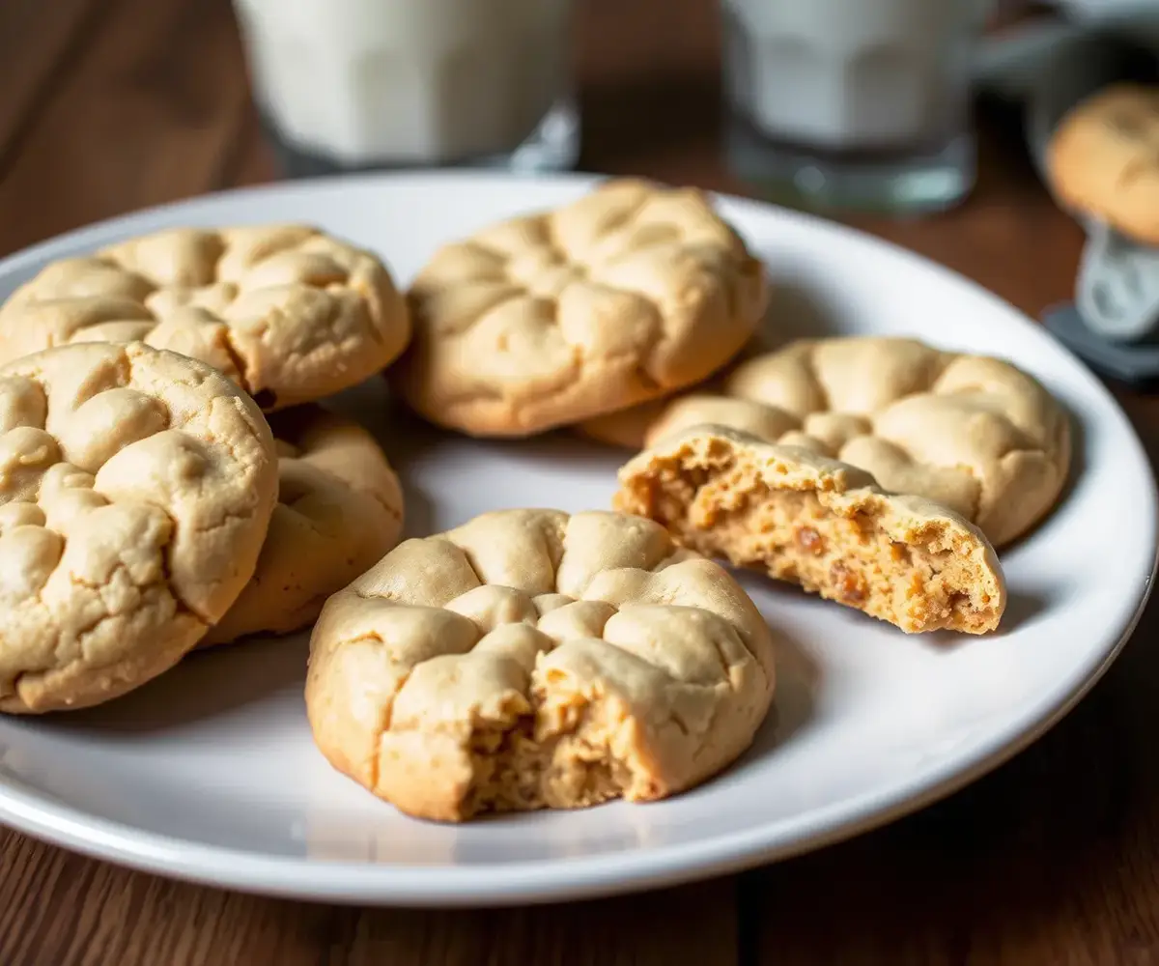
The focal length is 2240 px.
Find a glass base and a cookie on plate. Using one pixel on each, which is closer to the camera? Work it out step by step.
Glass base: pixel (521, 160), depth ~ 51.3 cm
Cookie on plate: pixel (902, 423), depth ~ 37.5 cm
Depths: 37.5 < 51.3
Closer to the camera: cookie on plate
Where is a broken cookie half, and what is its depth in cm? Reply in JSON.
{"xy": [819, 526], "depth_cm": 35.3}
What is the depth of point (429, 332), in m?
0.399
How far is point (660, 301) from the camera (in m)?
0.389
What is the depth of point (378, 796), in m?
0.320
